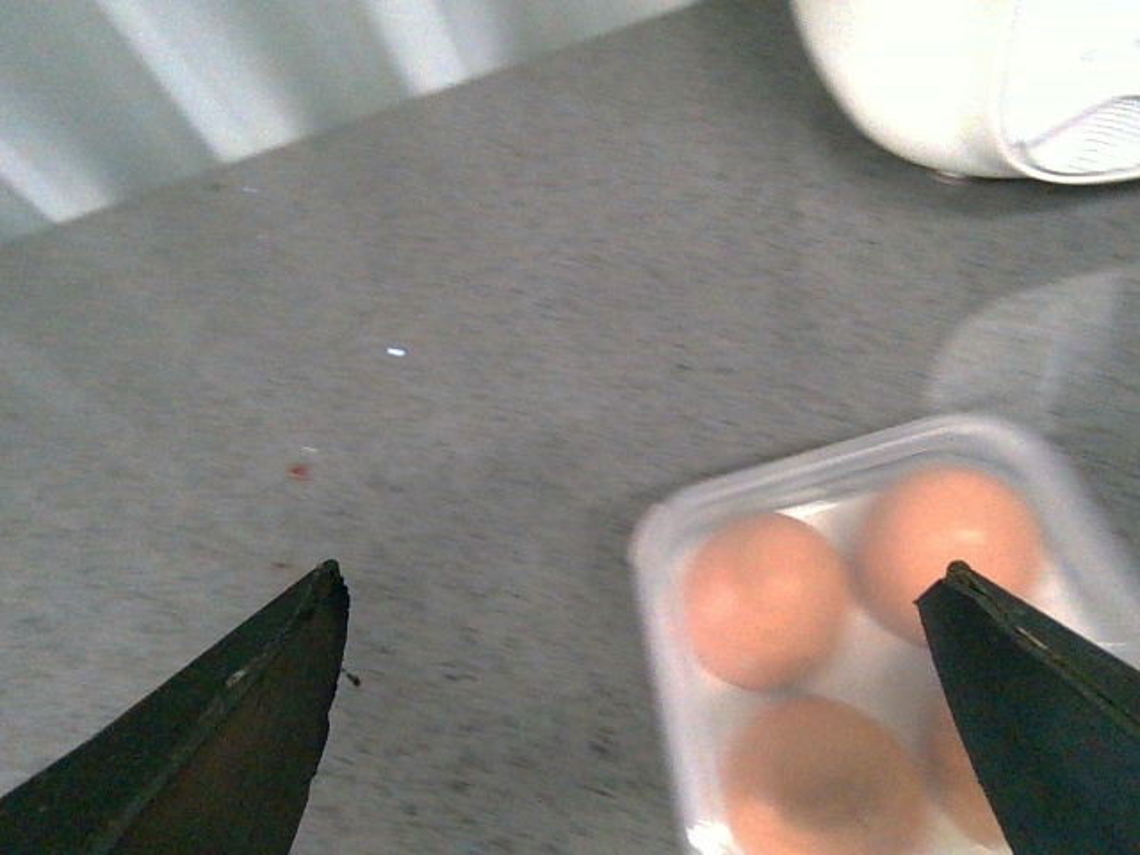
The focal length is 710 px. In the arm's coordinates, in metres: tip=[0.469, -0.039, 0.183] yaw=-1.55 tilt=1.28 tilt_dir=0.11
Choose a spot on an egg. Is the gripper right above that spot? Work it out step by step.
Egg: pixel (766, 595)
Where the gripper would land: (715, 806)
Gap right in the picture: about 0.022 m
Gap up in the picture: about 0.036 m
Picture right, in the arm's axes = (cos(yaw), sin(yaw)) = (cos(-1.55), sin(-1.55)) = (0.021, -1.000)
Picture up, in the arm's axes = (-sin(yaw), cos(yaw)) = (1.000, 0.021)
Move = gap right * picture right + gap up * picture up = 0.022 * (0.021, -1.000) + 0.036 * (1.000, 0.021) = (0.036, -0.021) m
Target = tip + move = (0.469, -0.039) + (0.036, -0.021) = (0.505, -0.060) m
Distance to move = sqrt(0.036^2 + (-0.021)^2) = 0.042 m
Lined up (within 0.02 m)? 0.042 >= 0.02, so no
